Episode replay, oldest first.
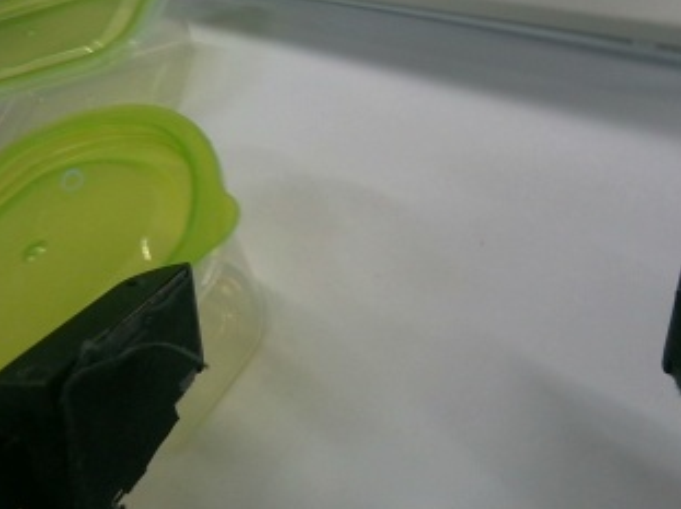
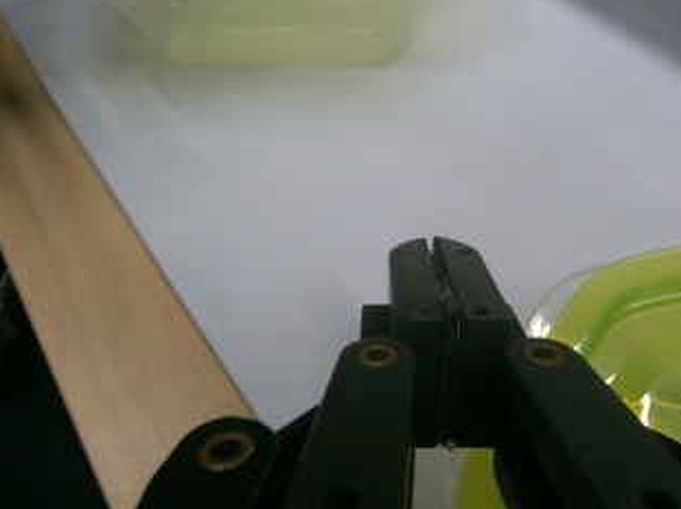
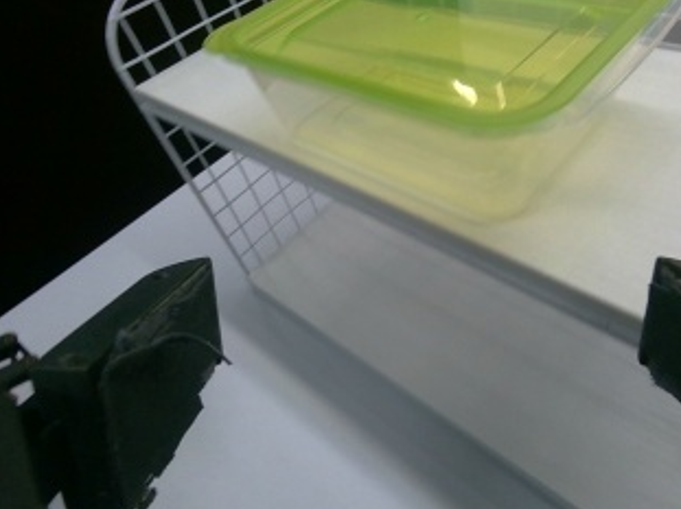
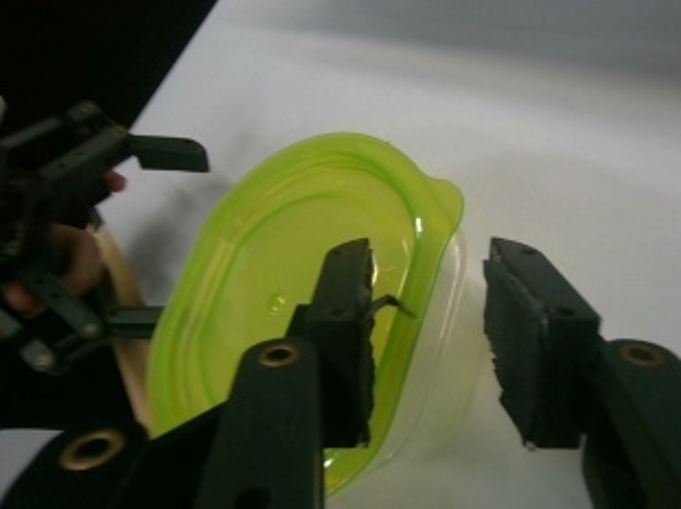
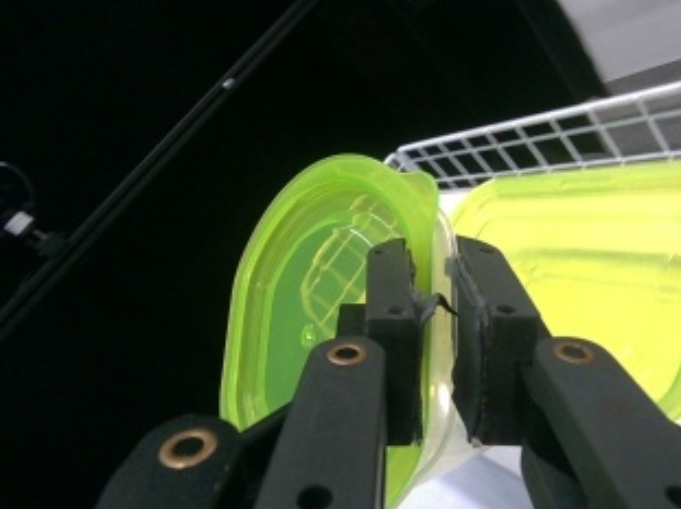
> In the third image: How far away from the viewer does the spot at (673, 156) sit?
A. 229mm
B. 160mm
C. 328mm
B.
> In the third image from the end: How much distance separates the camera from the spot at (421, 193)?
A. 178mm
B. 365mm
A.
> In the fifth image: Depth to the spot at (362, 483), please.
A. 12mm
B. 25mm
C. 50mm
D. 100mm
C.
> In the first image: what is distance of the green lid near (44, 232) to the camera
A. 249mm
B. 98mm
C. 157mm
C.
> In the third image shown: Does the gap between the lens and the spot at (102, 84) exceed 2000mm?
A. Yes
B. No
B.
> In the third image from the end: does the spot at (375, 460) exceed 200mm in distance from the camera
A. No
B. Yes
B.
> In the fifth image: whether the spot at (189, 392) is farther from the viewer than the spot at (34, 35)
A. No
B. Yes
B.
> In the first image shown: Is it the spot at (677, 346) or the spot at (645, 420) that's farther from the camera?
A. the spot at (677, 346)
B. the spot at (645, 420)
B.
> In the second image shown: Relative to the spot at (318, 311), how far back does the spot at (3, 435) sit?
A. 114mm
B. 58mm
B.
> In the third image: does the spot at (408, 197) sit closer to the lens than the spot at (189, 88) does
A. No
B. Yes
B.
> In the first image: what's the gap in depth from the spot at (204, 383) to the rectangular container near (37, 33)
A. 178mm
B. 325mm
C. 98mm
C.
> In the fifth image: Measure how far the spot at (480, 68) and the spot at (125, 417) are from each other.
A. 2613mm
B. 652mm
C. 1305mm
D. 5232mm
C.
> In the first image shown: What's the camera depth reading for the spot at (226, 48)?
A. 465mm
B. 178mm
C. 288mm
C.
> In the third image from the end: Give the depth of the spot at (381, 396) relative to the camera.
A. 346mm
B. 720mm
A.
